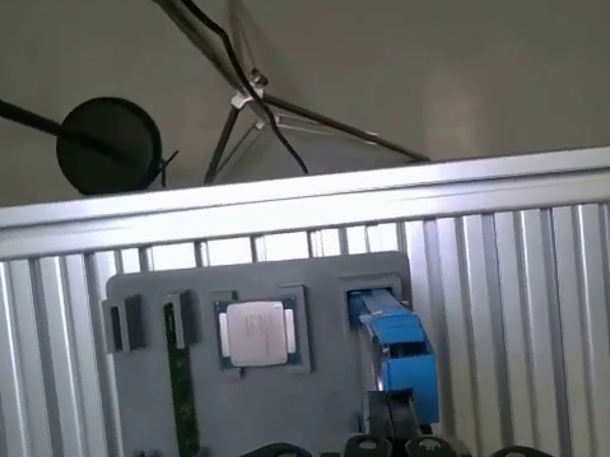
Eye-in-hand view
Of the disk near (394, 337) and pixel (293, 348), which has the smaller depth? The disk near (394, 337).
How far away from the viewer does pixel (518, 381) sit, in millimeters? 331 millimeters.
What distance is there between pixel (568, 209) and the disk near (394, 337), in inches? 8 inches.
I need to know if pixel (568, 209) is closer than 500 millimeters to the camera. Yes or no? Yes.
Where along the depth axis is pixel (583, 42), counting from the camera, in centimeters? 112 centimeters.
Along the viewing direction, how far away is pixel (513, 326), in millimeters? 333 millimeters.
